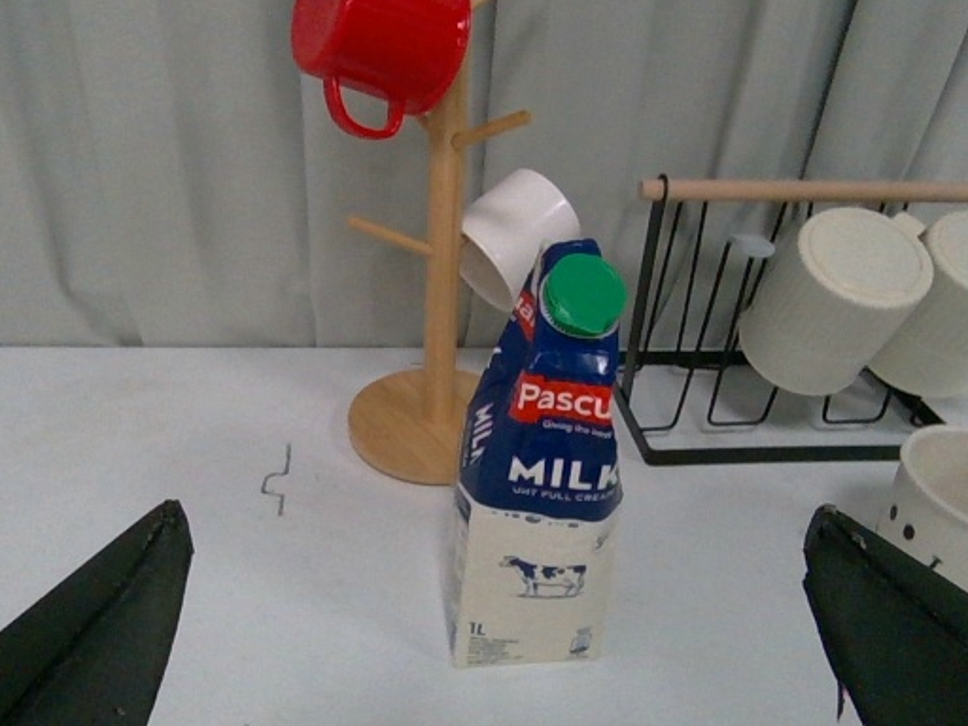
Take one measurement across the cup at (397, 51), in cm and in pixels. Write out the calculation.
True span ≈ 9.1 cm
Edge pixels: (291, 17), (456, 71)
Apparent span = √((456 - 291)² + (71 - 17)²) = 174 px
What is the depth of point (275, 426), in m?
0.54
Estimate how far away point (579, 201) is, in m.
0.55
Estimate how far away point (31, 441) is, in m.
0.52
